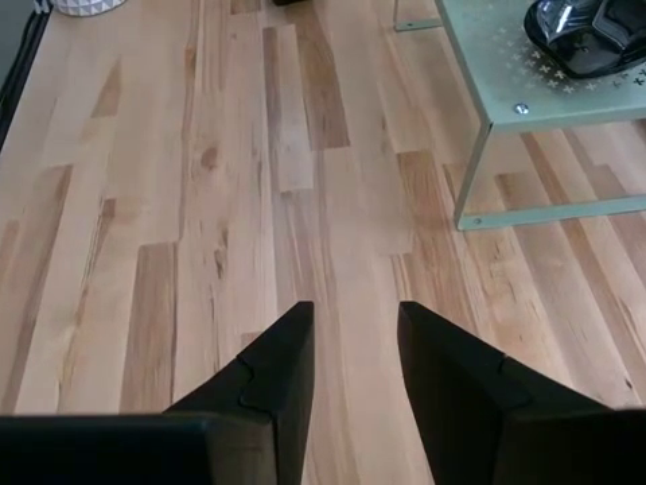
Query: If you want to line up with the wavy-edged plate seen at x=599, y=31, is it a left or a right move?
Result: Right
Query: How far should the end effector advance along its axis to be level with the wavy-edged plate seen at x=599, y=31? Roughly is fine.
Result: About 22 cm
Query: wrist cam: the wavy-edged plate seen at x=599, y=31 above or below the jaws' center line, how far
Roughly is fine.
Result: Up: 9 cm
